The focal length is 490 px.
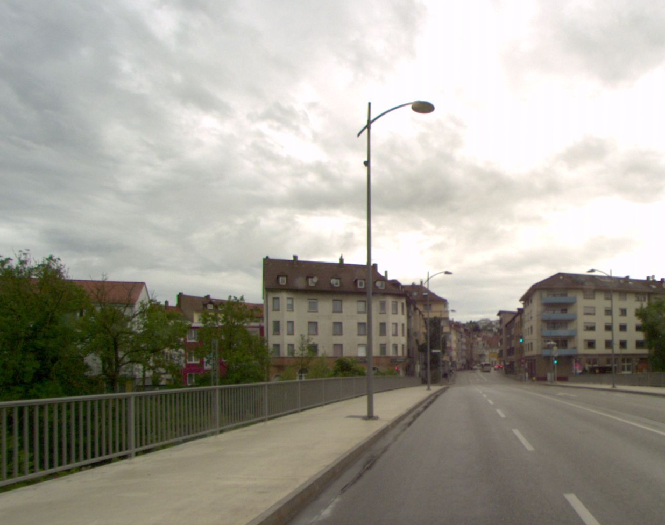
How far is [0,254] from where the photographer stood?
149 feet

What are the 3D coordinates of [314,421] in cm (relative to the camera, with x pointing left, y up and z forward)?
(48, -429, 1342)

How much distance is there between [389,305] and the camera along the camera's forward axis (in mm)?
71943

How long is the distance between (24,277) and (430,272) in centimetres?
3393

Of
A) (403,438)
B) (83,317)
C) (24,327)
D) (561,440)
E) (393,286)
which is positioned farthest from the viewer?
(393,286)

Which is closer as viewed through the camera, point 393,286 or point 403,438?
point 403,438

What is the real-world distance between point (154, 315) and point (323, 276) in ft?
81.7

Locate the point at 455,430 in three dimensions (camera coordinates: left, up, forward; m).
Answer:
(-3.13, -4.23, 11.89)

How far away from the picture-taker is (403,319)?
238ft

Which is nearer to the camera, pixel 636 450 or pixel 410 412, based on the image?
pixel 636 450

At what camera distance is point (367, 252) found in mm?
13690

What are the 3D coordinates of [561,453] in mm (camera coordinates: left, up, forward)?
(-3943, -3235, 7505)

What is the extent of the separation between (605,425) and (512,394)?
1571 centimetres

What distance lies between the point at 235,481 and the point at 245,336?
55151 mm

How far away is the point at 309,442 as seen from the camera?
31.8 ft

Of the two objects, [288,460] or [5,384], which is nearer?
[288,460]

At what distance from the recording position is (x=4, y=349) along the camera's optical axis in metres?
46.8

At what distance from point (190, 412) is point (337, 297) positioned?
62.3 m

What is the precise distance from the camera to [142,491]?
6372 mm

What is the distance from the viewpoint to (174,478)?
23.2ft

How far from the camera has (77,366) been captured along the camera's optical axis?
4798 centimetres

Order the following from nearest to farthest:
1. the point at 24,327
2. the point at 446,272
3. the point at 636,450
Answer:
the point at 636,450, the point at 446,272, the point at 24,327

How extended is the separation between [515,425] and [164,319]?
48.7m
